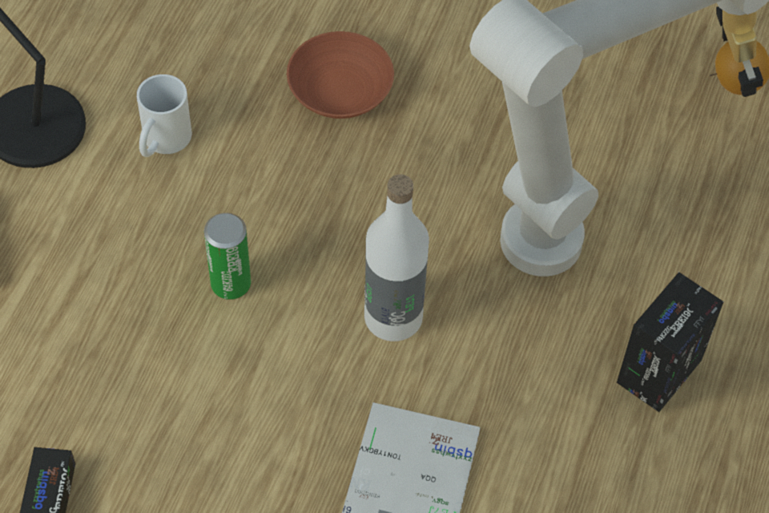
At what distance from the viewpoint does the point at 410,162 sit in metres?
2.345

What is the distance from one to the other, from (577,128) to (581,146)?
3.0 centimetres

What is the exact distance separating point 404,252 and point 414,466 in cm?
27.1

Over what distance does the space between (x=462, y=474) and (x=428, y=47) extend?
67.6cm

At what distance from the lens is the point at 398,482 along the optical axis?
2.079 metres

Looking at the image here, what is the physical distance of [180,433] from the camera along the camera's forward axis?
2119 mm

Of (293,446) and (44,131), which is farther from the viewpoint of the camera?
(44,131)

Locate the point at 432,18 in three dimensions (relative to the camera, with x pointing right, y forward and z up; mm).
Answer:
(70, 2482, 348)

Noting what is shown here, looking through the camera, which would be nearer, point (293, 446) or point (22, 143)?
point (293, 446)

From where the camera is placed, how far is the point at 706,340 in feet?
6.977

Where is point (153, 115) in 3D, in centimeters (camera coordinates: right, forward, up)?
(-30.8, 227.0, 18.9)

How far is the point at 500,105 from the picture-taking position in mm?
2400

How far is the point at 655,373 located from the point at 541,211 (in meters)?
0.248

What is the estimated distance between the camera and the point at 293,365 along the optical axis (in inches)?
85.54

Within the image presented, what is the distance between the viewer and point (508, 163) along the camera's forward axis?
234.8 cm

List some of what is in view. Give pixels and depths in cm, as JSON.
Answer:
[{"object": "box", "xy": [669, 341], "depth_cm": 203.0}, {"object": "bowl", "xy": [340, 74], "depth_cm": 241.8}]

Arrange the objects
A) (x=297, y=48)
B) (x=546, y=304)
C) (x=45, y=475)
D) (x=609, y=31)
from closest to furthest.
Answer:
(x=609, y=31) < (x=45, y=475) < (x=546, y=304) < (x=297, y=48)

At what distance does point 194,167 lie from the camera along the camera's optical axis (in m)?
2.332
